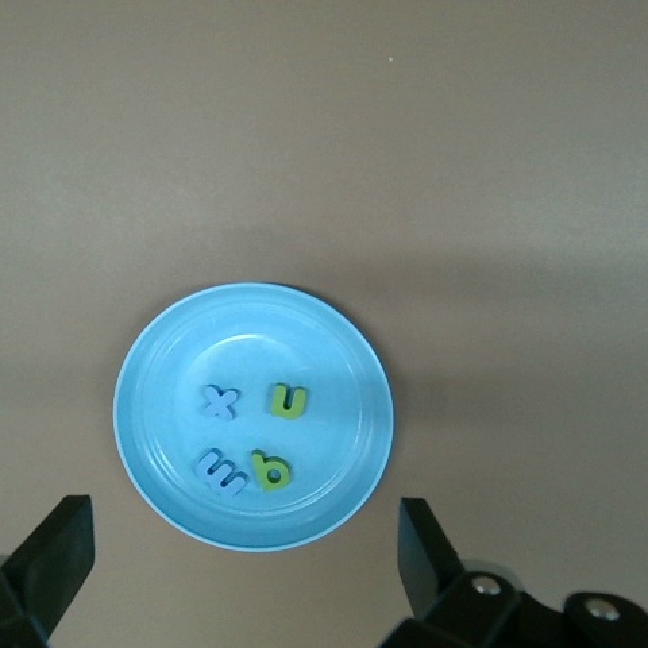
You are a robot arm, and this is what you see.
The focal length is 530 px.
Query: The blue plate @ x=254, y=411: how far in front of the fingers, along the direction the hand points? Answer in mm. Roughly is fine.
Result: 226mm.
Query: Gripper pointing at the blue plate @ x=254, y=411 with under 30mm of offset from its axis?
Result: Yes.
